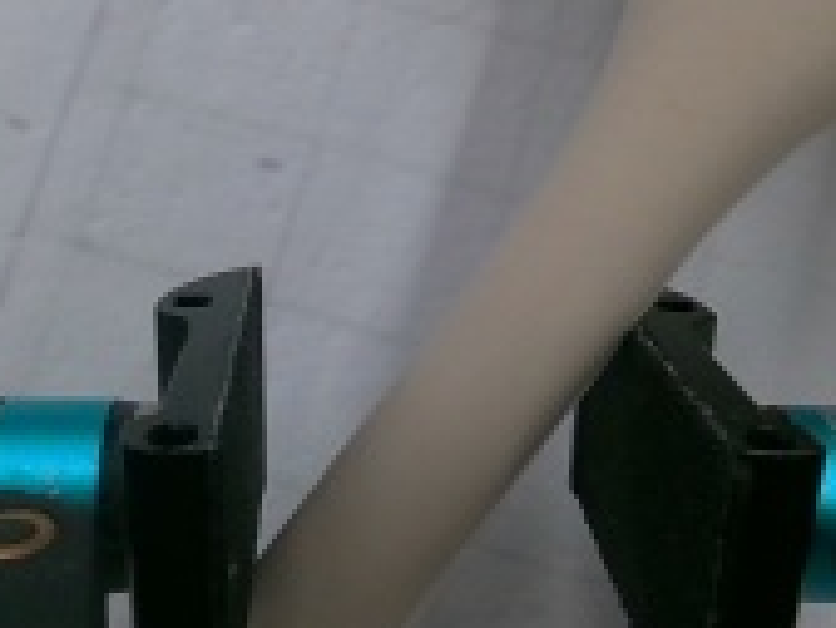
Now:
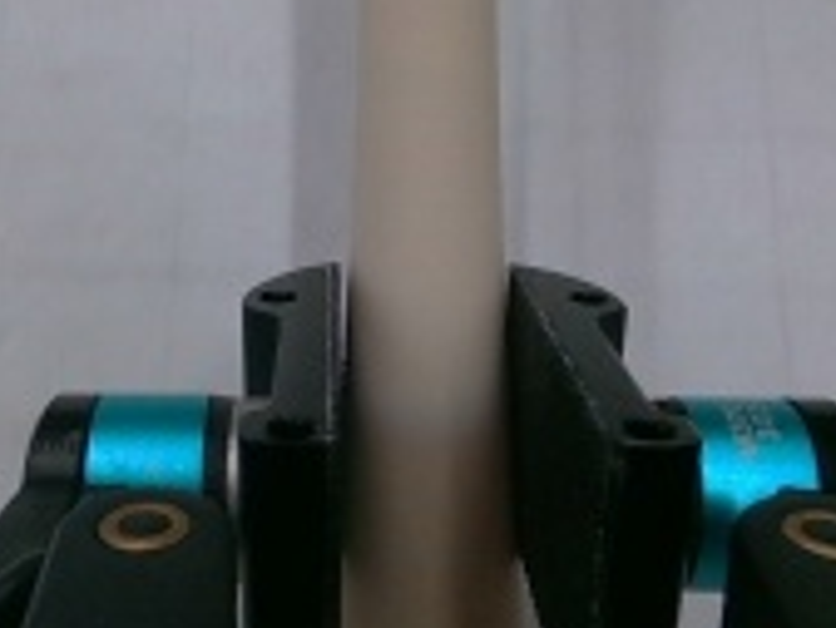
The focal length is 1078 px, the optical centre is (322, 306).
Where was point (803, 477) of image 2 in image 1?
on the gripper
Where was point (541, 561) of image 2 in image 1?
on the gripper
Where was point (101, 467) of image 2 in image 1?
on the gripper
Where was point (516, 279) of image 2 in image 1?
on the gripper
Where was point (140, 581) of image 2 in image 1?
on the gripper
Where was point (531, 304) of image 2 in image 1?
on the gripper
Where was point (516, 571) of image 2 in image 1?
on the gripper
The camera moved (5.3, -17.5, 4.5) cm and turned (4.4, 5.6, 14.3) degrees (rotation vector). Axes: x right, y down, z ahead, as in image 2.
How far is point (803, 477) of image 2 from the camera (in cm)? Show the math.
In image 1: it moves with the camera, so can't triangulate
Depth by eye ≈ 7.2 cm
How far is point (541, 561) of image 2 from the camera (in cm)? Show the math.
In image 1: it moves with the camera, so can't triangulate
Depth by eye ≈ 8.1 cm
